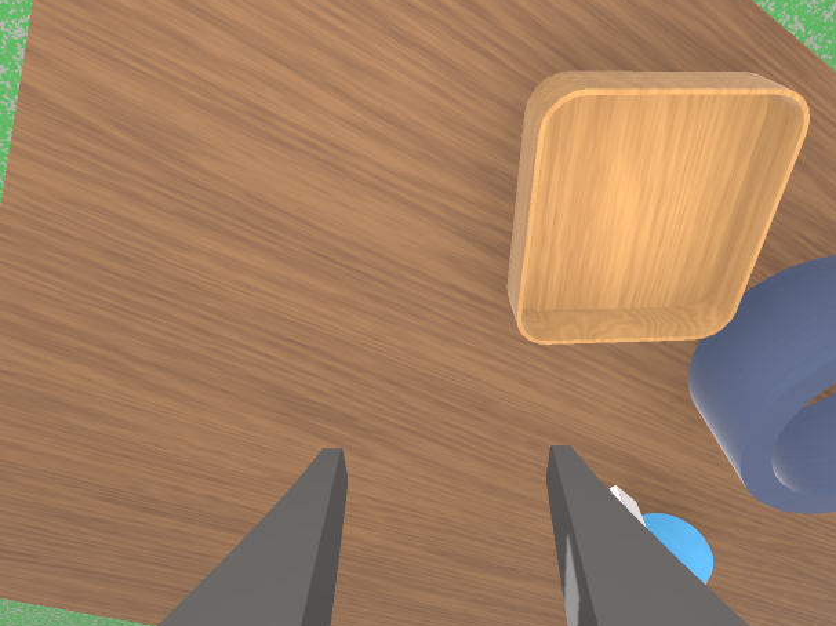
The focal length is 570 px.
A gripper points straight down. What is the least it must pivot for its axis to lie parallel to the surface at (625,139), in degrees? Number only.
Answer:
90
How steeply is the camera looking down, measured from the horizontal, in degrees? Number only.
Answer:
55
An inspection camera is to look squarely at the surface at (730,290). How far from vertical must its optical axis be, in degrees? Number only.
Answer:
90
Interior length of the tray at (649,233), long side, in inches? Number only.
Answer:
3
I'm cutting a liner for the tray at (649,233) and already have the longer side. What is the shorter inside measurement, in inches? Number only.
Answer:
3
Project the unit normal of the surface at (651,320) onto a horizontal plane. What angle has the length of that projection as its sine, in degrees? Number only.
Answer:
90
